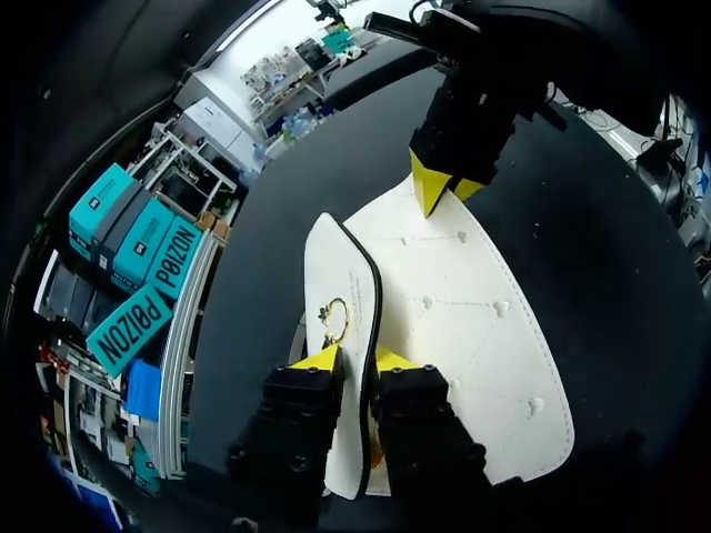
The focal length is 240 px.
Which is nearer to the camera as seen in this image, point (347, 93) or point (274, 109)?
point (347, 93)

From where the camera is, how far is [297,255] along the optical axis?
30.2 centimetres

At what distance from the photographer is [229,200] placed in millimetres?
3503

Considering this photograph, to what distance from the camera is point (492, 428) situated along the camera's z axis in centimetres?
6.7

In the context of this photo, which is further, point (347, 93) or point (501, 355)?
point (347, 93)

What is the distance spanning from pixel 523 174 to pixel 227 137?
4729 mm

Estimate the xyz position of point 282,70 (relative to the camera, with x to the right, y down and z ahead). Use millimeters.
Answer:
(-1464, -3937, 3398)

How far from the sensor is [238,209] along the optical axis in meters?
3.616

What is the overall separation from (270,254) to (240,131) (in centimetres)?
486.0

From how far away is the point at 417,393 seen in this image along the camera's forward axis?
0.228 ft

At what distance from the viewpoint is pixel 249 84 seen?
358.5 centimetres

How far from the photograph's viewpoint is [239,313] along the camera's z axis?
1.060 ft

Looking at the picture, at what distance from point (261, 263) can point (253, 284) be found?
0.122 ft

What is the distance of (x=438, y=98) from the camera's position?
0.095m

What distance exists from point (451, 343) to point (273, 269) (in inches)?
10.89

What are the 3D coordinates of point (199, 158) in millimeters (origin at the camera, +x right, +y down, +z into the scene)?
(-2537, -1733, 2940)

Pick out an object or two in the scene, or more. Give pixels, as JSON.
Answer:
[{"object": "small gold ring", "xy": [334, 323]}]

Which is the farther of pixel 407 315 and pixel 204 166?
pixel 204 166
